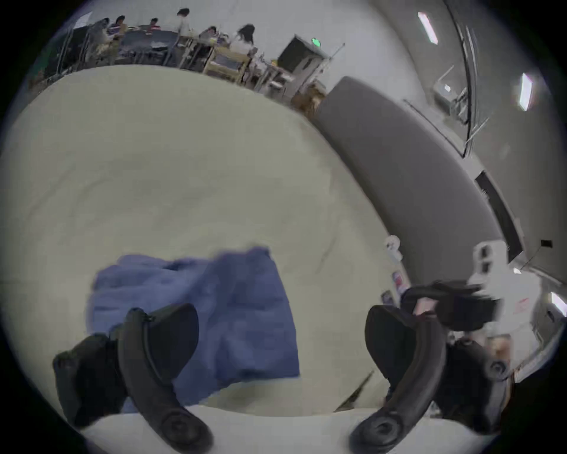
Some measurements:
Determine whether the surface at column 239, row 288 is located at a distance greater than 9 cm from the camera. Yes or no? yes
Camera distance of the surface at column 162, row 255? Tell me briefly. Estimated at 17.1 cm.
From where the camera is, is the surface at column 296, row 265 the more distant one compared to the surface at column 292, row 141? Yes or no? no
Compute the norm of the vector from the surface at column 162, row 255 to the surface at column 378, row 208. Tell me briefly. 85.8 cm
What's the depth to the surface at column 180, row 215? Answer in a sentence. That's 21.3 cm.
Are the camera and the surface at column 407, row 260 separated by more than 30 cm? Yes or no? yes
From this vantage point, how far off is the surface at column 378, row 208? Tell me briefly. About 74.9 cm.
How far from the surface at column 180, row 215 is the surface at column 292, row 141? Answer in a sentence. They're about 56.6 cm apart.
